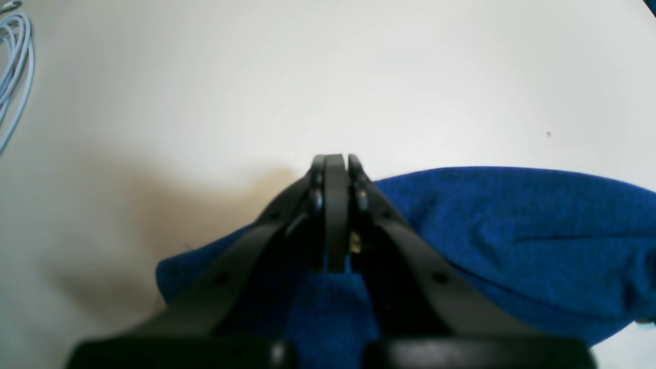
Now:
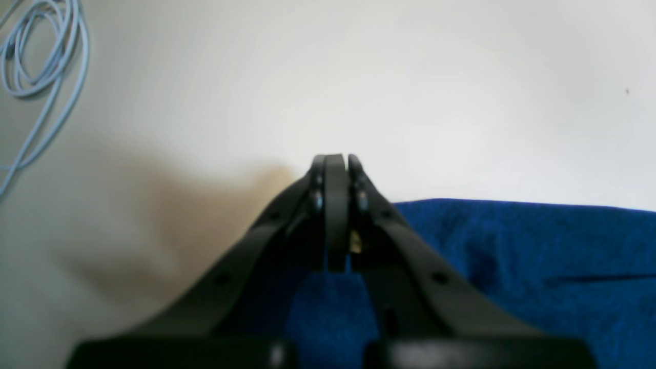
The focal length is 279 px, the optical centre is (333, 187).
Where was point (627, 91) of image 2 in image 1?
[544, 137]
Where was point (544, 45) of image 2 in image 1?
[469, 90]
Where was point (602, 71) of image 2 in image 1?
[522, 117]
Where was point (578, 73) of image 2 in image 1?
[500, 118]
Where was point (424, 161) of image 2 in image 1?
hidden
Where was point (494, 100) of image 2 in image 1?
[422, 141]
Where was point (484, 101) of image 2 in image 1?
[413, 142]
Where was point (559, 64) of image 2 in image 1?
[483, 109]
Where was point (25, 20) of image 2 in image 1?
out of view
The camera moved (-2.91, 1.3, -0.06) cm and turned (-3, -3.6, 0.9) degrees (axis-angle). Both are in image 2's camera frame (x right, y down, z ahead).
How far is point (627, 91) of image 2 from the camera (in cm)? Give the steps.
Same point in image 1: (544, 137)
Lens distortion: too large to triangulate
Estimated depth ≈ 14.1 cm
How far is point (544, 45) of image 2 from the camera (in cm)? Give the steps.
Same point in image 1: (469, 90)
Lens distortion: small
With the camera's turn undone = (469, 90) rotated by (3, 3.6, -0.9) degrees = (493, 67)
Disparity in x = 493 - 544 = -51 px
Pixels from centre = 493 - 333 = 160 px
Depth = (focal length × move right - pixels from centre × move ahead) / disparity = (279 × (-2.91) - 160 × (-0.06)) / (-51) = (-811.89 - (-9.6)) / (-51) = -802.29 / (-51) = 15.7 cm
